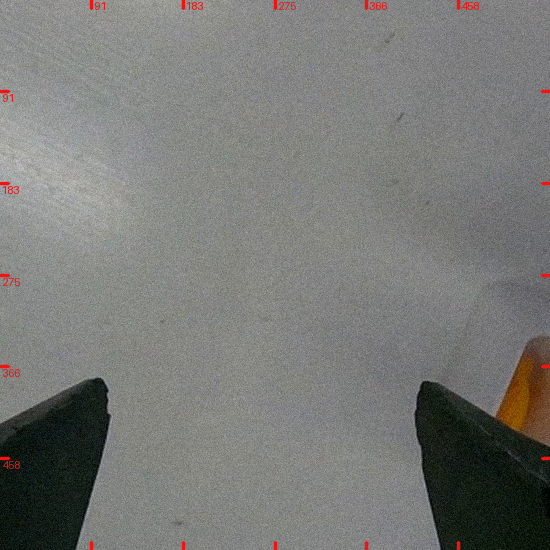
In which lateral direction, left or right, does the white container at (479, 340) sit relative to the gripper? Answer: Right, judging by the image.
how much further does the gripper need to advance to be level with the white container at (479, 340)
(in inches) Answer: Something like 4.0 inches.
